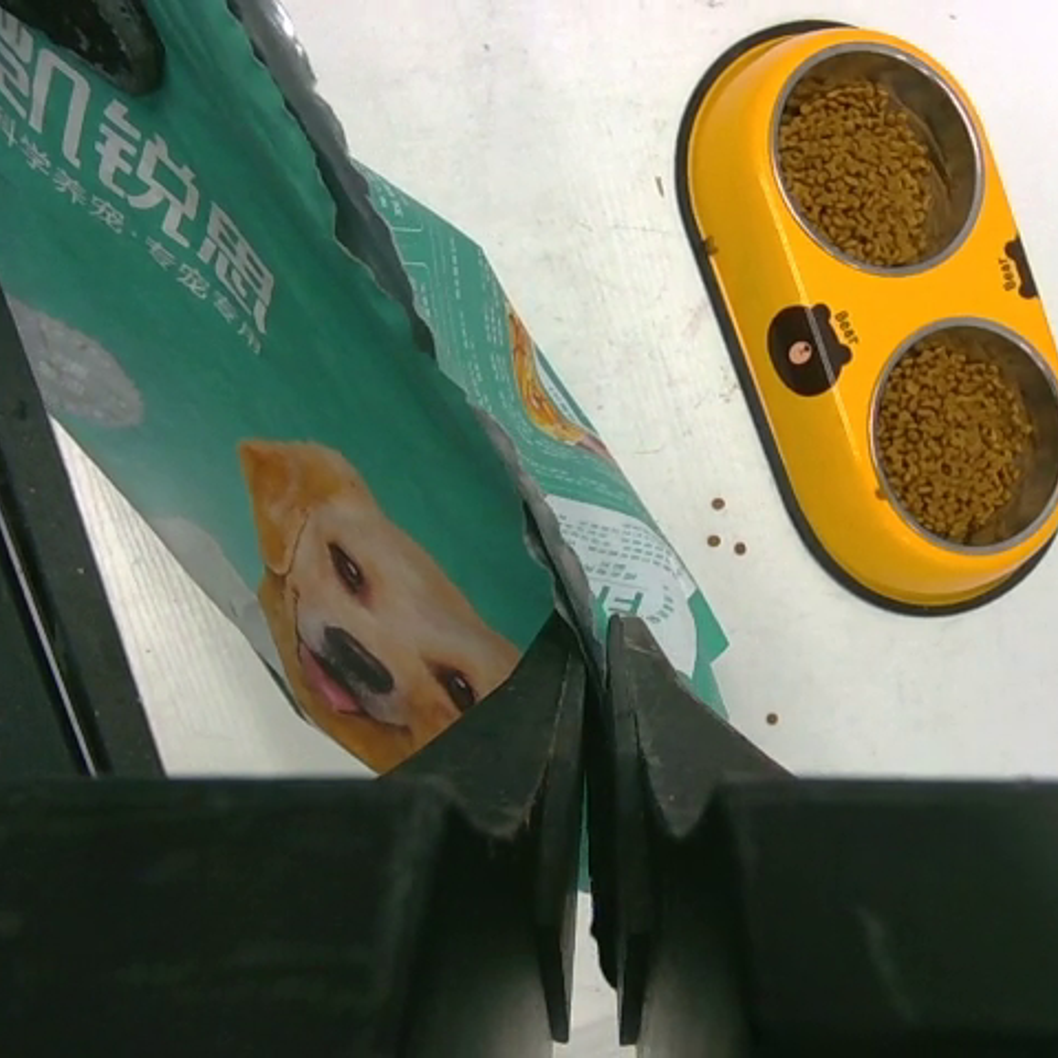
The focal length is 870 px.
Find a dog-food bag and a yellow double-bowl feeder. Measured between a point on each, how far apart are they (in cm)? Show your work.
Dog-food bag: at (303, 373), depth ~ 16.3 cm
Yellow double-bowl feeder: at (823, 320), depth ~ 48.4 cm
Difference in the image plane ~ 19.4 cm
Depth difference = 48.4 - 16.3 = 32.1 cm
Straight-line distance = sqrt(difference in the image plane**2 + depth difference**2) = sqrt(19.4**2 + 32.1**2) = 37.5 cm
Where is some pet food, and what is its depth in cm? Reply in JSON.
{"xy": [955, 419], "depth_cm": 51.0}
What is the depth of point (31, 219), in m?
0.176
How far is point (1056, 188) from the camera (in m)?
0.586
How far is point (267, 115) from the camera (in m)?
0.119
